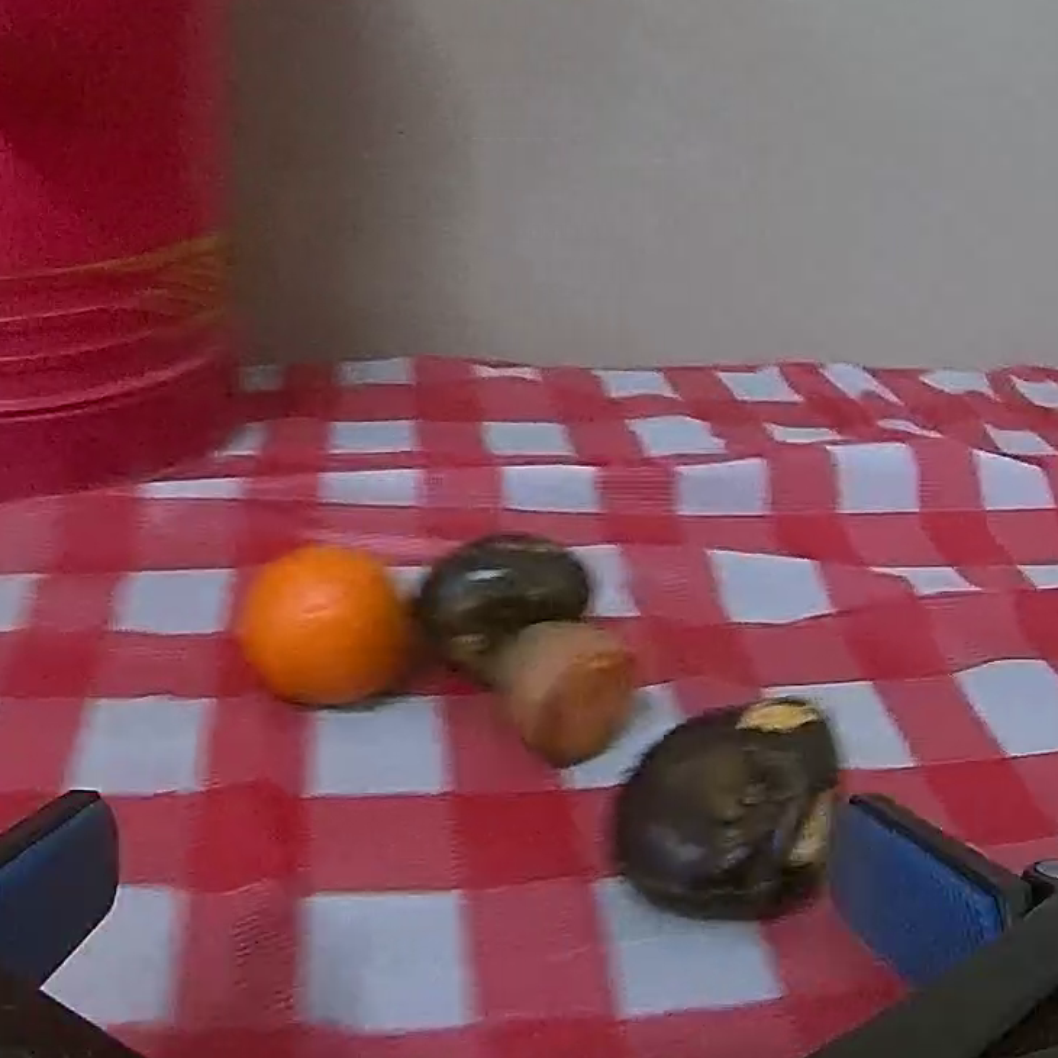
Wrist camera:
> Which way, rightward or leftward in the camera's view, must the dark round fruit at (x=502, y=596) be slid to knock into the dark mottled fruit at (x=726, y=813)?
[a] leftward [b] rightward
[b] rightward
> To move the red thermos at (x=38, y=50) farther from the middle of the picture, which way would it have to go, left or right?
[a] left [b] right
[a] left
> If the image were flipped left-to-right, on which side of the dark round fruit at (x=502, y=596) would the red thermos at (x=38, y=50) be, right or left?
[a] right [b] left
[a] right
